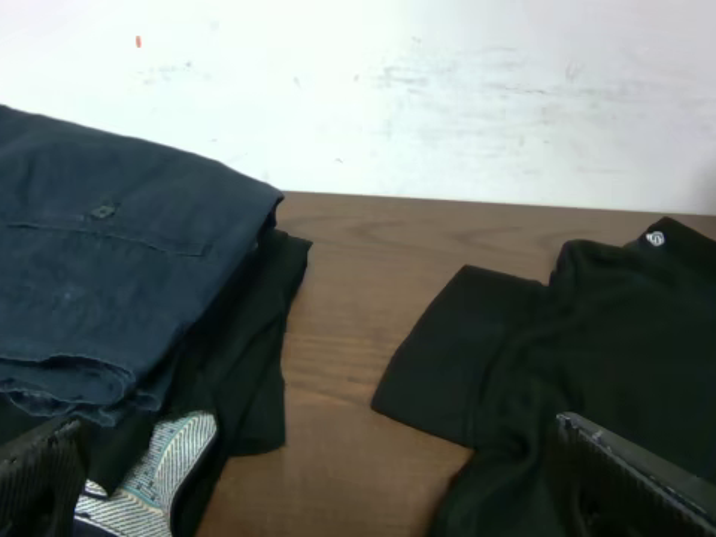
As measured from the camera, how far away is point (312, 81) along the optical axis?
20.86 inches

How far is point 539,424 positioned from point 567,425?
0.819ft

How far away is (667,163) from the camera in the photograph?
1.970 feet

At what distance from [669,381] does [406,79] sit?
37.5 centimetres

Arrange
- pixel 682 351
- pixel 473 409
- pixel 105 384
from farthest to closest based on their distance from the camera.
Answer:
pixel 682 351 > pixel 473 409 > pixel 105 384

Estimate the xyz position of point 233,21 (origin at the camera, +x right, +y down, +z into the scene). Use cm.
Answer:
(-13.0, -25.8, 49.4)

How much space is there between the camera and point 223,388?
27.1cm

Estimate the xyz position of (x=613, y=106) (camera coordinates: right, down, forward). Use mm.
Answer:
(285, -181, 564)

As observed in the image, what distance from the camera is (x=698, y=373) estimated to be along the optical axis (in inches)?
14.82

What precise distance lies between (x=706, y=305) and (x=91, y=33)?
658 millimetres

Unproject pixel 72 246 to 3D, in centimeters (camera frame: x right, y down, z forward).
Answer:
(-16.0, -1.2, 25.7)

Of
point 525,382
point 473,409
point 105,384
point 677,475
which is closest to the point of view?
point 677,475

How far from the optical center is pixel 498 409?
32.7cm

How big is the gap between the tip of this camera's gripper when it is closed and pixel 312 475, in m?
0.196

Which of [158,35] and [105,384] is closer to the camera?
[105,384]

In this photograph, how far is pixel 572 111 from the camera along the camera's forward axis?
0.564 m

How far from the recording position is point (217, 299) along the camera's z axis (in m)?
0.261

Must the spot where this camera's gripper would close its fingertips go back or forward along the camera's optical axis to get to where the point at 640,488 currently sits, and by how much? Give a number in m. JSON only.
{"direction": "back", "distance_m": 0.022}

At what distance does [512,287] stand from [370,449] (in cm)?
22.5

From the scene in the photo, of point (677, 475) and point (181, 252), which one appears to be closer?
point (677, 475)

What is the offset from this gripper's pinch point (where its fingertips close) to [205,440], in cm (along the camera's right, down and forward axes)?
(-6.8, 5.2, 14.1)

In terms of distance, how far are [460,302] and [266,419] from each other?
0.207 metres

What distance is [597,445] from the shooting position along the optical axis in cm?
8.3

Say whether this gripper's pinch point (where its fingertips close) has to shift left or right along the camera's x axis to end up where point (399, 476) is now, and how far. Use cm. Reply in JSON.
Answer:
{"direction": "right", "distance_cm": 3.2}

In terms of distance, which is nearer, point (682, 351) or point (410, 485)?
point (410, 485)

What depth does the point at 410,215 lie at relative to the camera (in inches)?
22.47
